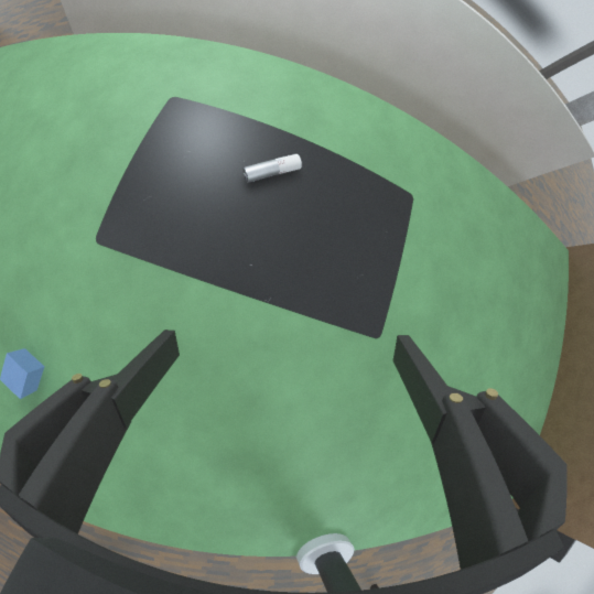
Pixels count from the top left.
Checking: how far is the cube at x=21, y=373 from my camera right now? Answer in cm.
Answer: 18.8 cm.
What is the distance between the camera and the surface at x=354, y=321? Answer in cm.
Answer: 32.6 cm from the camera.
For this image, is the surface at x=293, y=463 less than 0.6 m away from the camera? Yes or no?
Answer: yes
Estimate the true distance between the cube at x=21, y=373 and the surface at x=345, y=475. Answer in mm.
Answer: It's about 419 mm.
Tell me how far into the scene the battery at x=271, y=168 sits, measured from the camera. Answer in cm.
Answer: Roughly 28.4 cm.
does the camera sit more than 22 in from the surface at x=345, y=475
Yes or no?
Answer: no
